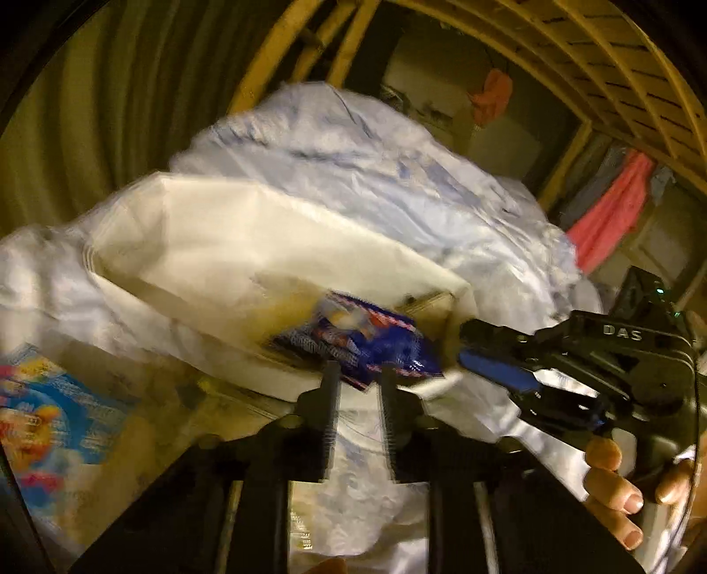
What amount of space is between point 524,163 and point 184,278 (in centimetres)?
303.6

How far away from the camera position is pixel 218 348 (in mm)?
140

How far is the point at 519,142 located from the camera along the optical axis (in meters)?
2.03

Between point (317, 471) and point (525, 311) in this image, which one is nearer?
point (317, 471)

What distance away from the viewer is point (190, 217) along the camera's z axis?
204 millimetres

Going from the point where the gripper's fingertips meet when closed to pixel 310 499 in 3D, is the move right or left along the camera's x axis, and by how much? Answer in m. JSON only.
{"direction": "left", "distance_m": 0.028}

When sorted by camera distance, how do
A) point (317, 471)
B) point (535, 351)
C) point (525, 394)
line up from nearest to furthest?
point (317, 471)
point (535, 351)
point (525, 394)

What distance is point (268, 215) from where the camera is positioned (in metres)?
0.23

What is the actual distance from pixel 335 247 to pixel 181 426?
202 mm

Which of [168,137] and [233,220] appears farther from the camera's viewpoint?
[168,137]

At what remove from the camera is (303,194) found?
0.43 m

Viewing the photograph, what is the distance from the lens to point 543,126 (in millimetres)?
1818

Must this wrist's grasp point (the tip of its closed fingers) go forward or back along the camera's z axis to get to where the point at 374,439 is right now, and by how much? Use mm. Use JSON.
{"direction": "forward", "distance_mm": 54}

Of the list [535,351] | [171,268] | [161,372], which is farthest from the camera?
[171,268]

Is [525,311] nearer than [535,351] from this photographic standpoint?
No

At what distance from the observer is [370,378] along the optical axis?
0.514 feet

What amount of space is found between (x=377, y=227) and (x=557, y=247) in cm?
53.9

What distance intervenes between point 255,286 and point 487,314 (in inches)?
11.15

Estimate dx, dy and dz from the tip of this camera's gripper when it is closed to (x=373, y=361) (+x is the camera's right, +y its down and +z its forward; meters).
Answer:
(0.009, 0.002, 0.029)

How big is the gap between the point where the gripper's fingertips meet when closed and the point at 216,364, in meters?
0.09

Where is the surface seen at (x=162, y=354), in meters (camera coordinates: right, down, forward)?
(-0.150, 0.042, 0.166)

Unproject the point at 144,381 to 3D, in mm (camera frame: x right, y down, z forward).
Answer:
(-156, 59, 147)

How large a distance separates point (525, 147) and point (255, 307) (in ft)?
9.73

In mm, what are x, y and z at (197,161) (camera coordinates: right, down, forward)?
(-280, -241, 369)

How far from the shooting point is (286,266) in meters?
0.27

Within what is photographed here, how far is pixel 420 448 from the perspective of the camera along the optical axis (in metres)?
0.07

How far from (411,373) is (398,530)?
108 millimetres
